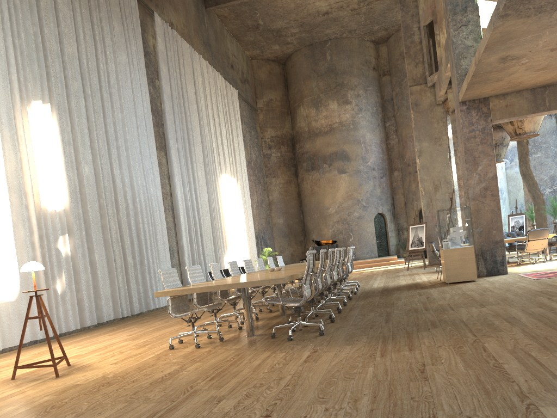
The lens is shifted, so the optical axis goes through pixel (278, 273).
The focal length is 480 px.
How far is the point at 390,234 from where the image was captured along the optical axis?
82.3 ft

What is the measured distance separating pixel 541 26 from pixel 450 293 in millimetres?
4250

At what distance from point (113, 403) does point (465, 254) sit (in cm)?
797

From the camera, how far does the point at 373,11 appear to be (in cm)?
2180

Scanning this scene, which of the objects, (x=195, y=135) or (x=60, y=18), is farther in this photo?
(x=195, y=135)

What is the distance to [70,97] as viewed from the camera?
9.86 metres

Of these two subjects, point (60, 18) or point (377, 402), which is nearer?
point (377, 402)

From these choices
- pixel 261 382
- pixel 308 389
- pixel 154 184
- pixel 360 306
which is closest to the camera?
pixel 308 389

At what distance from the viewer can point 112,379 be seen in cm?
471

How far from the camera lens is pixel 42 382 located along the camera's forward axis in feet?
16.4

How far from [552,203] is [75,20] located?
14465 millimetres

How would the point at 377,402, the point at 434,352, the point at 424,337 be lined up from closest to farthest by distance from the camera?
1. the point at 377,402
2. the point at 434,352
3. the point at 424,337

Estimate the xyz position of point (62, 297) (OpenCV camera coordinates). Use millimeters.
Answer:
(-4072, 447, 9003)

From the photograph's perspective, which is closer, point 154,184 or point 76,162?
point 76,162

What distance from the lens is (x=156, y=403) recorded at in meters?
3.63

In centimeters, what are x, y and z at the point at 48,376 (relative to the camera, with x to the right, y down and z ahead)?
(-254, 113, 528)

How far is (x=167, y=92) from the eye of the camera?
1447 cm

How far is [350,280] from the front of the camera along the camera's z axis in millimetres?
15073

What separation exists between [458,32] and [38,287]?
32.8ft

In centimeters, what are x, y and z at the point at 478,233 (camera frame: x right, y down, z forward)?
(440, -88, 1050)

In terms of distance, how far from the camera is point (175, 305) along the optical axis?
240 inches

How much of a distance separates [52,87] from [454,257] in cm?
868

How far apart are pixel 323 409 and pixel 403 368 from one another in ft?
3.38
